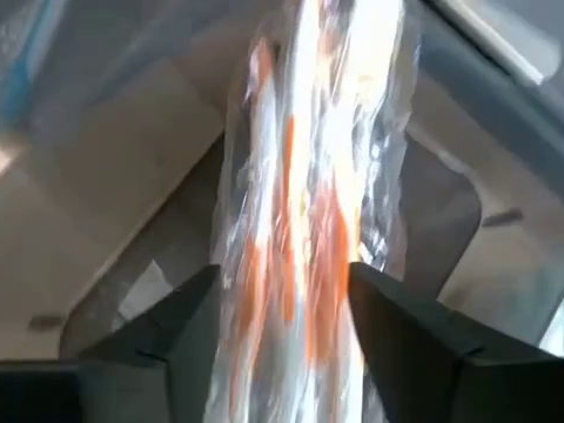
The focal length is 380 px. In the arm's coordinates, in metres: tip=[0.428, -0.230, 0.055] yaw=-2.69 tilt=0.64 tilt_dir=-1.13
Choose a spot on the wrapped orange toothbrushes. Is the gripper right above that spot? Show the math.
Wrapped orange toothbrushes: pixel (272, 317)
Going straight down, the gripper lands at: (290, 275)
Error right in the picture ≈ -0.006 m
Error up in the picture ≈ -0.012 m
Picture right, in the arm's axes = (cos(yaw), sin(yaw)) = (cos(-2.69), sin(-2.69)) = (-0.900, -0.436)
Picture up, in the arm's axes = (-sin(yaw), cos(yaw)) = (0.436, -0.900)
Move = error right · picture right + error up · picture up = -0.006 · (-0.900, -0.436) + (-0.012) · (0.436, -0.900) = (0.000, 0.013) m
Goal = tip + move = (0.428, -0.230) + (0.000, 0.013) = (0.428, -0.217) m
Length of the move = √(0.000² + 0.013²) = 0.013 m
Lined up (within 0.02 m)? 0.013 < 0.02, so yes
